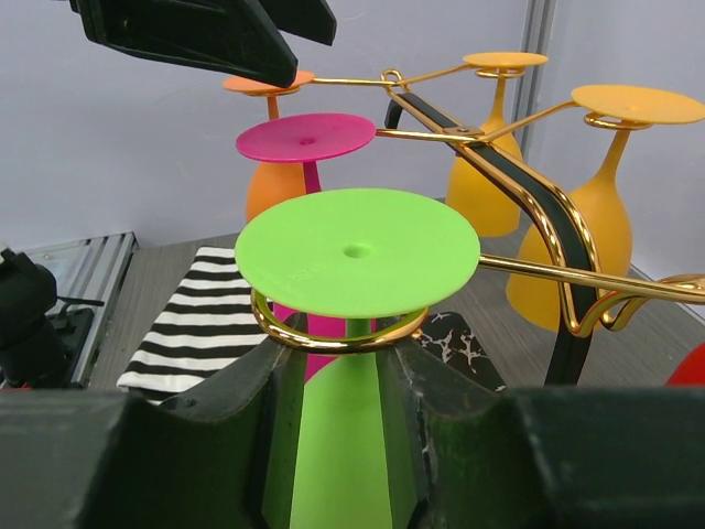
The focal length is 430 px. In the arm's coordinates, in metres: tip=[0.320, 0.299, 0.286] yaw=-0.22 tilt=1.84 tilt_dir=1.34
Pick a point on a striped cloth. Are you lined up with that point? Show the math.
Striped cloth: at (206, 327)
Going straight down, the gripper lands at: (340, 321)
Gap right in the image: about -0.181 m
Gap up in the image: about 0.291 m
Image right, in the arm's axes = (cos(yaw), sin(yaw)) = (cos(-0.22), sin(-0.22)) = (0.976, -0.218)
Image up, in the arm's axes = (-sin(yaw), cos(yaw)) = (0.218, 0.976)
Move = gap right * image right + gap up * image up = -0.181 * (0.976, -0.218) + 0.291 * (0.218, 0.976) = (-0.113, 0.323) m
Goal = tip + move = (0.320, 0.299) + (-0.113, 0.323) = (0.207, 0.622) m
Distance to move = sqrt((-0.113)^2 + 0.323^2) = 0.342 m
Lined up (within 0.02 m)? 0.342 >= 0.02, so no
